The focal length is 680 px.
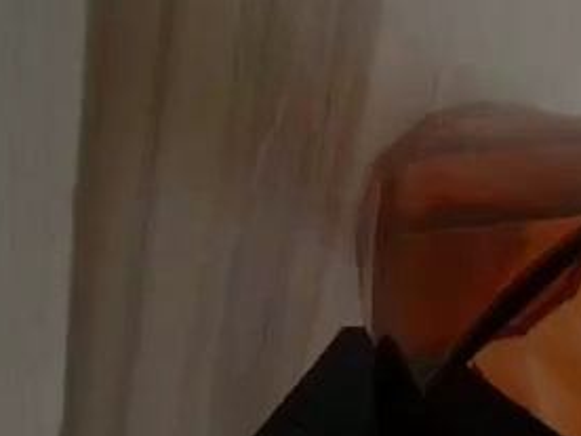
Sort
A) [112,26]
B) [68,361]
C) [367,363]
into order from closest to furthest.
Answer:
[367,363], [112,26], [68,361]

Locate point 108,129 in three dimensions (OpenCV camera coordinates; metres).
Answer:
(-0.043, -0.021, 0.164)

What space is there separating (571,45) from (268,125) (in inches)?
3.11

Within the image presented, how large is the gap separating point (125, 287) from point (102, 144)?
3.7cm

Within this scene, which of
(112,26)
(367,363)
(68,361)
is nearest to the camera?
(367,363)

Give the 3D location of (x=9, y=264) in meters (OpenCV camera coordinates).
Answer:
(-0.052, 0.009, 0.128)

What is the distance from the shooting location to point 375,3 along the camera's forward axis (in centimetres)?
16.2

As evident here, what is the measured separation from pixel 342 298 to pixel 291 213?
0.091 ft

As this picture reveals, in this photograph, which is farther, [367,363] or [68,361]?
[68,361]

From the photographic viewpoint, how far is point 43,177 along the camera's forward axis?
4.90 inches

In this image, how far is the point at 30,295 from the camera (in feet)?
0.428

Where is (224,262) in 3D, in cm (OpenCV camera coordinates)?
(-1.7, 1.2, 17.7)

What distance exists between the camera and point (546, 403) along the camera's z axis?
0.354ft

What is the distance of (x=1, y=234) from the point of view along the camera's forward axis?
126 mm

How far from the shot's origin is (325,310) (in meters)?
0.184

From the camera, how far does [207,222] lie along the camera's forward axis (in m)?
0.173

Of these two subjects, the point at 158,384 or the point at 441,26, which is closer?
the point at 441,26

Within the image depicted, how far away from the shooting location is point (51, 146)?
0.404ft

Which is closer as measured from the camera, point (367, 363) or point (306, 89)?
point (367, 363)

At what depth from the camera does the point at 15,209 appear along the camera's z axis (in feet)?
0.411

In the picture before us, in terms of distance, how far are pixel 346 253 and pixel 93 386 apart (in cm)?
7.6

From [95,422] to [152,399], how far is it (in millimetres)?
17
